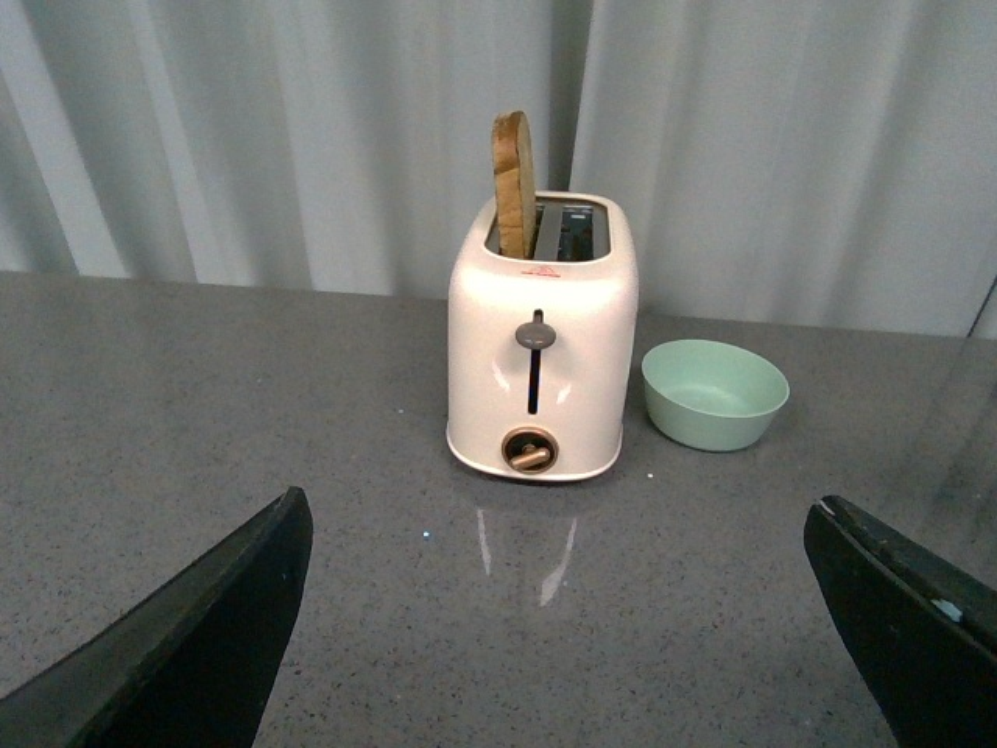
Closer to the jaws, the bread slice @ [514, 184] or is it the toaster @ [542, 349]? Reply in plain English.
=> The closer one is the toaster.
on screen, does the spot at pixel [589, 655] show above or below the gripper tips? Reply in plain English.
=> The spot at pixel [589, 655] appears below the gripper tips in the photo.
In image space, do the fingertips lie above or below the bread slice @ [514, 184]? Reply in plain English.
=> The fingertips appear below the bread slice @ [514, 184] in the photo.
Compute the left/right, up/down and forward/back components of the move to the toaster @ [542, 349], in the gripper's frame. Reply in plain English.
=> Shift 1.9 cm to the right, 10.6 cm down and 26.7 cm forward.
